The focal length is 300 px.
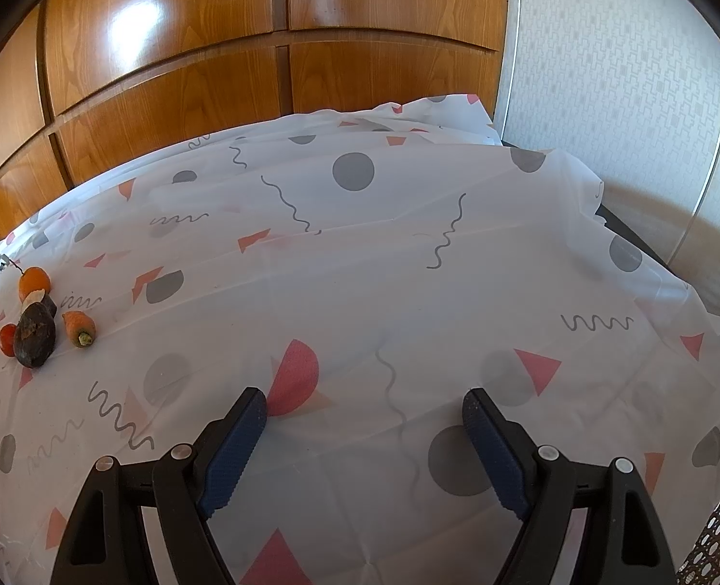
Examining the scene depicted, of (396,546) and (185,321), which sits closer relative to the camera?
(396,546)

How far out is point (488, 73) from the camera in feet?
1.295

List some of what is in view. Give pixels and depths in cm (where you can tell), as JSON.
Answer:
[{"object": "dark avocado-like fruit", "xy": [34, 335]}, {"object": "patterned cloth", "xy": [371, 272], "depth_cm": 16.8}, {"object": "small red fruit", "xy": [7, 340]}]

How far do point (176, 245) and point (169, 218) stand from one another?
57mm

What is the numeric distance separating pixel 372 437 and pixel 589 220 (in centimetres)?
21.4

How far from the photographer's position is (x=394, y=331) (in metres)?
0.139

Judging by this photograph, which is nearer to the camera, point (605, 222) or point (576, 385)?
point (576, 385)

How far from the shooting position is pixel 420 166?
0.650 feet

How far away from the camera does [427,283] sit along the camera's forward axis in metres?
0.162

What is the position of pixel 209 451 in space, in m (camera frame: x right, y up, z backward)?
(-0.043, -0.044, -0.067)

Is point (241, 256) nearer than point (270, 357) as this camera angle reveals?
No

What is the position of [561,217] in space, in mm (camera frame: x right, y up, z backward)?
(154, 60, -186)

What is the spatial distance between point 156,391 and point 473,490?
0.145 meters

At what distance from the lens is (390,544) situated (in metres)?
0.073

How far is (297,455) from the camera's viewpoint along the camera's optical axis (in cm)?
9.7

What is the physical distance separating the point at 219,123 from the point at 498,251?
39.8 cm

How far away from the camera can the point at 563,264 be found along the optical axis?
17.8cm

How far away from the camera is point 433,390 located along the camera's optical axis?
117 mm
